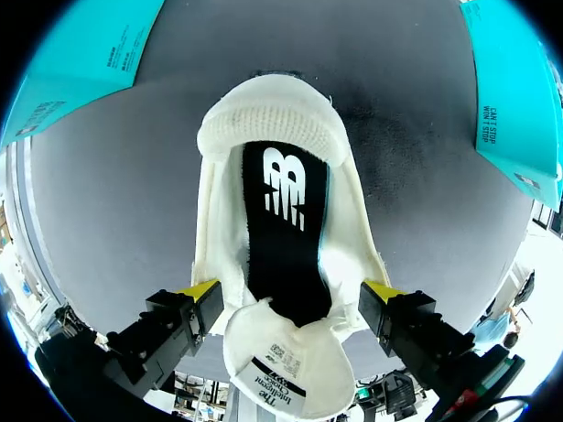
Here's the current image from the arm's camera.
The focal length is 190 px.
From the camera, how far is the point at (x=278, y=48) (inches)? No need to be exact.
5in.
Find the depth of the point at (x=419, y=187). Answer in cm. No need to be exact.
17cm.
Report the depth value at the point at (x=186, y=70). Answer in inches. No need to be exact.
5in.
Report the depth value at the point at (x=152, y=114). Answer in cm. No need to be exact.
14cm.
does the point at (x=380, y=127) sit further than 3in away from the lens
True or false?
True.
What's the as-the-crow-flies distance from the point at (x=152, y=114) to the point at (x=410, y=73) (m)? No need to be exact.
0.26m.
